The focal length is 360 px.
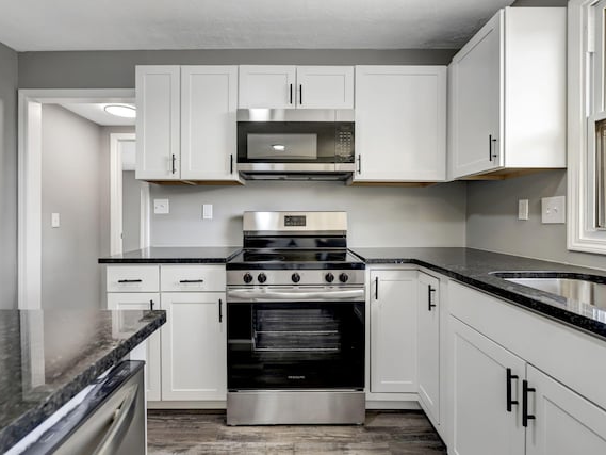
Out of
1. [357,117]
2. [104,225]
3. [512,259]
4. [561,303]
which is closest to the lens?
[561,303]

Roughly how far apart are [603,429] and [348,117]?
1.88 metres

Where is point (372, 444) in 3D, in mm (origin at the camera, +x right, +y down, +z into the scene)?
(357, 1121, 1880)

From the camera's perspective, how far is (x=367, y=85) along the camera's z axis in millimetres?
2333

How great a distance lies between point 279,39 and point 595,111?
1824mm

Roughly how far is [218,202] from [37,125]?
1465 mm

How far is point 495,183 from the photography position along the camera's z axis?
2.32 m

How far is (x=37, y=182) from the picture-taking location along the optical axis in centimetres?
267

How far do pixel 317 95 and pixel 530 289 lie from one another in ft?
5.57

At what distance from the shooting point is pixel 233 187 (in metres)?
2.67

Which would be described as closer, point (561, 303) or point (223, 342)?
point (561, 303)

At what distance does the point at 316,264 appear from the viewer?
78.5 inches

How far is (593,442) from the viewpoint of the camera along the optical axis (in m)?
0.85

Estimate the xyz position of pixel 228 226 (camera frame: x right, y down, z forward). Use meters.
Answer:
(-0.55, -0.01, 2.69)

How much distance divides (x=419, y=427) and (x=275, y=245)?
1.40 metres

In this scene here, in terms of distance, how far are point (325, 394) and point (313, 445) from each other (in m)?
0.25

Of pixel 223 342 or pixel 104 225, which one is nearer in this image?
pixel 223 342

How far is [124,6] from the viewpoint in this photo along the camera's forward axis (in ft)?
6.76

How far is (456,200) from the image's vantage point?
107 inches

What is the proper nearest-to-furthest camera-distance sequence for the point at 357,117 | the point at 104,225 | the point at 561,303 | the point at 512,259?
1. the point at 561,303
2. the point at 512,259
3. the point at 357,117
4. the point at 104,225

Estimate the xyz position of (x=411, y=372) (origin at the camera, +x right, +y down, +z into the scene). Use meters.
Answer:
(0.63, 0.84, 2.13)

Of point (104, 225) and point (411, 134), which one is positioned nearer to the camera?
point (411, 134)

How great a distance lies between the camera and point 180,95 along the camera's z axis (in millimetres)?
2311
